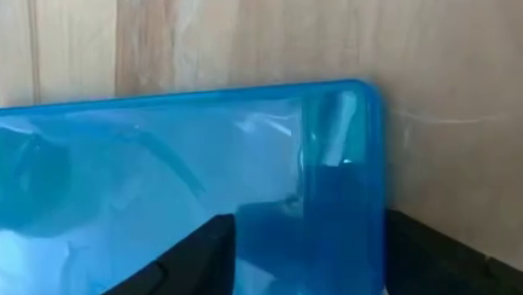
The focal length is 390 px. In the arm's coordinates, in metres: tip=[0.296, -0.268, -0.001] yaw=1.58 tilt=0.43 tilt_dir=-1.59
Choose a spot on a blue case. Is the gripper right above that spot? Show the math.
Blue case: pixel (108, 173)
Where the gripper would land: (304, 220)
Offset right in the image ~ -0.066 m
Offset up in the image ~ 0.006 m
Image right, in the arm's axes = (cos(yaw), sin(yaw)) = (cos(1.58), sin(1.58)) = (-0.009, 1.000)
Image up, in the arm's axes = (-sin(yaw), cos(yaw)) = (-1.000, -0.009)
Move = offset right * image right + offset up * image up = -0.066 * (-0.009, 1.000) + 0.006 * (-1.000, -0.009) = (-0.005, -0.066) m
Target = tip + move = (0.296, -0.268) + (-0.005, -0.066) = (0.291, -0.334) m
Distance to move = sqrt((-0.005)**2 + (-0.066)**2) = 0.066 m
Lined up (within 0.02 m)? 0.066 >= 0.02, so no
